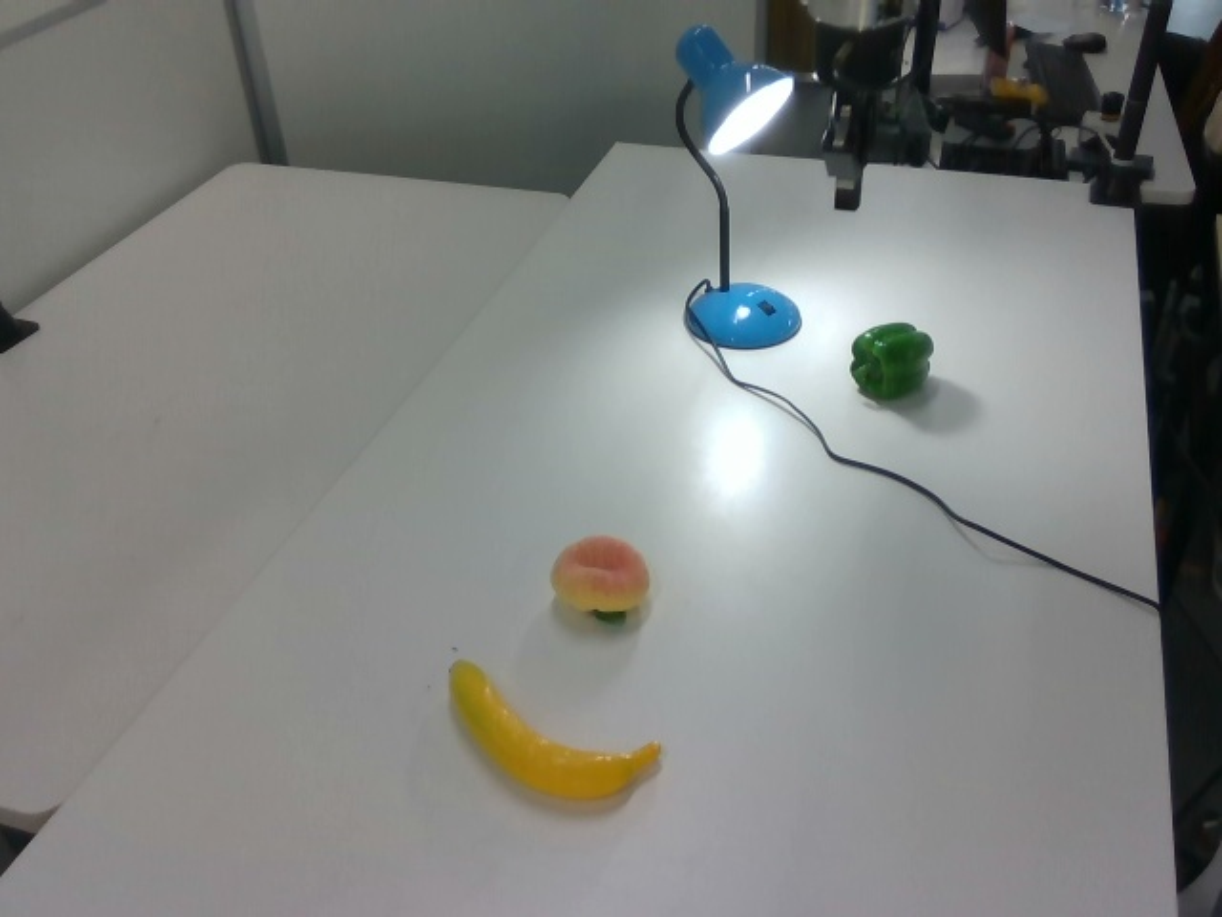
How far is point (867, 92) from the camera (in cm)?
101.6
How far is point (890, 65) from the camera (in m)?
0.97
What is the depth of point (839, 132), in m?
0.99
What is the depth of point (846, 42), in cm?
96.4
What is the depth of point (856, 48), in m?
0.96
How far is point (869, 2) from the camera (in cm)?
92.9
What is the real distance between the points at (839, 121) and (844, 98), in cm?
1.9
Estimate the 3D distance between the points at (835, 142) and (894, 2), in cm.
11.8
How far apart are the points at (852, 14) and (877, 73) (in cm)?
5.8
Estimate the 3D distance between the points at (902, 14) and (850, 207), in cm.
18.4
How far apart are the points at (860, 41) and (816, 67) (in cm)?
5.2
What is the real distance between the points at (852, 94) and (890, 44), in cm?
4.9
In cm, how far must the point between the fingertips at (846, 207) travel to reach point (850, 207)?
1.7
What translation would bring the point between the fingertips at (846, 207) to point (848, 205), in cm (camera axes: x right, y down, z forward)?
-0.2, 0.2, -1.8
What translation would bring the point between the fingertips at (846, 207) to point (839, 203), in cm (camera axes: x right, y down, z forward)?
-1.0, 0.0, -1.5
